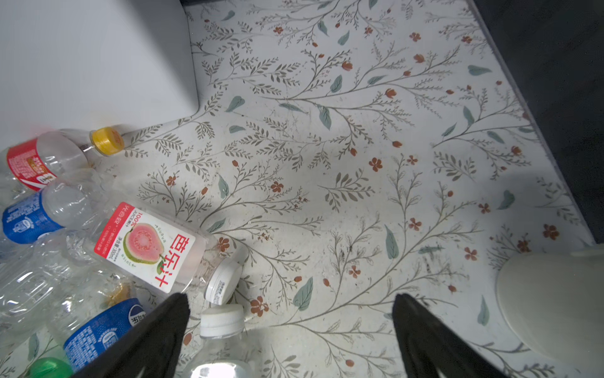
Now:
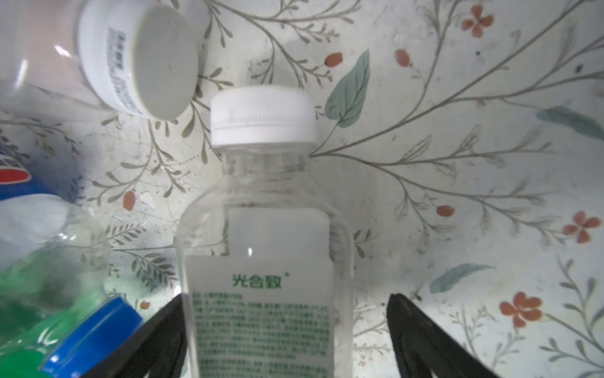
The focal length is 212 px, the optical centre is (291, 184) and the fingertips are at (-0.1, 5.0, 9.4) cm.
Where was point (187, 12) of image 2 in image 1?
[238, 251]
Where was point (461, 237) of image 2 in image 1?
out of view
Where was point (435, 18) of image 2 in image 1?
[338, 268]
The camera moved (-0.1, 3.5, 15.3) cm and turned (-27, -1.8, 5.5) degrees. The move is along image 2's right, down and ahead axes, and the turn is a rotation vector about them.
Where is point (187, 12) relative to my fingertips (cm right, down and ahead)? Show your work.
In image 1: (238, 251)
Lens distortion: small, but non-square pixels can throw off triangulation
Estimated depth ≈ 10.2 cm
Right of the camera ≈ -5.0 cm
Down from the camera ≈ -7.8 cm
From the fingertips = (right, down, depth) - fingertips = (-5.0, -7.8, 10.2) - (-0.1, 5.0, 9.4) = (-4.9, -12.8, 0.8) cm
Is that point where the fingertips would close? no
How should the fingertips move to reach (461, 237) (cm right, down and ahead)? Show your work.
In image 1: out of view, so can't triangulate
Estimated depth ≈ 10.6 cm
Right of the camera ≈ 8.6 cm
Down from the camera ≈ 2.5 cm
From the fingertips = (right, down, depth) - fingertips = (8.6, 2.5, 10.6) - (-0.1, 5.0, 9.4) = (8.7, -2.5, 1.2) cm
Is that point where the fingertips would close? no
